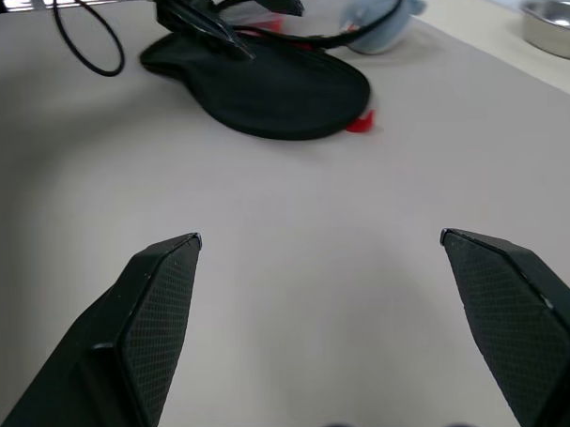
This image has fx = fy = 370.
Looking at this photo, would you say pixel 183,81 is nearer to the camera than pixel 522,45?
1. Yes 2. No
1
Which is farther away in this picture, pixel 525,309 or pixel 343,140?
1. pixel 343,140 2. pixel 525,309
1
Guess how far pixel 254,147 is from the lens.
1. 75.7cm 2. 115.6cm 3. 49.5cm 4. 32.4cm
4
As seen in the photo, which lies farther from the camera: pixel 379,111 or pixel 549,328?
1. pixel 379,111 2. pixel 549,328
1
Can you measure pixel 522,45 to pixel 525,309?
1. 61.2cm 2. 36.2cm
1
